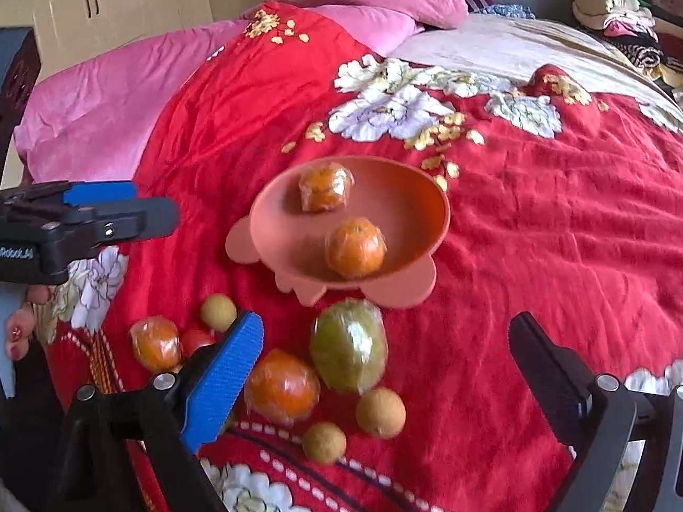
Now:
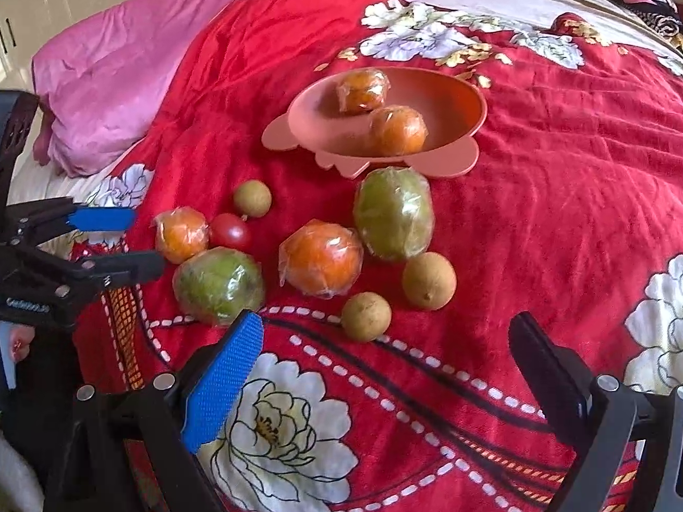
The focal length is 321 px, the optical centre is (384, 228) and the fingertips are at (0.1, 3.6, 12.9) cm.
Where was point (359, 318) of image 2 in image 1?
[316, 449]
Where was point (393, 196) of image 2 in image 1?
[344, 341]
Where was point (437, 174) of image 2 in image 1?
[392, 304]
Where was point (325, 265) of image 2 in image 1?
[284, 402]
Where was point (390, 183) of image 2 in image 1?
[342, 327]
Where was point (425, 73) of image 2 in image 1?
[390, 166]
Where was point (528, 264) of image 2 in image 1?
[476, 398]
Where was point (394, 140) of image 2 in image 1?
[351, 264]
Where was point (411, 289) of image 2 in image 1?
[363, 422]
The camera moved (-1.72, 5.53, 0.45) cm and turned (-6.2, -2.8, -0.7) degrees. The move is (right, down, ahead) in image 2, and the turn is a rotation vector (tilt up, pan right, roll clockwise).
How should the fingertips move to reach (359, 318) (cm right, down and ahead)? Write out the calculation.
Match in image 1: (316, 449)
Lens distortion: too large to triangulate
Depth ≈ 14.0 cm
Right of the camera ≈ -1.2 cm
Down from the camera ≈ 4.1 cm
Offset = (right, down, depth) − fingertips = (-1.2, 4.1, 14.0) − (0.1, 3.6, 12.9) = (-1.3, 0.5, 1.1) cm
Is that point where the fingertips would close? maybe
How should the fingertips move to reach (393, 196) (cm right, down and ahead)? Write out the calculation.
Match in image 1: (344, 341)
Lens distortion: small
Corrected for the turn = (344, 341) rotated by (6.2, 2.8, 0.7) degrees = (360, 302)
Shift in y = 302 − 196 = 106 px
Pixels from centre = 302 − 228 = 74 px
Depth = (focal length × move down − pixels from centre × move ahead) ÷ shift = (321 × 5.53 − 74 × 0.45) ÷ 106 = (1775.13 − 33.3) ÷ 106 = 1741.83 ÷ 106 = 16.4 cm
Right of the camera = (x − centre x) × depth ÷ focal length = (393 − 384) × 16.4 ÷ 321 = 0.5 cm
Down from the camera = (y − centre y) × depth ÷ focal length = (196 − 228) × 16.4 ÷ 321 = -1.6 cm
Offset = (right, down, depth) − fingertips = (0.5, -1.6, 16.4) − (0.1, 3.6, 12.9) = (0.4, -5.2, 3.5) cm
Is that point where the fingertips would close? no
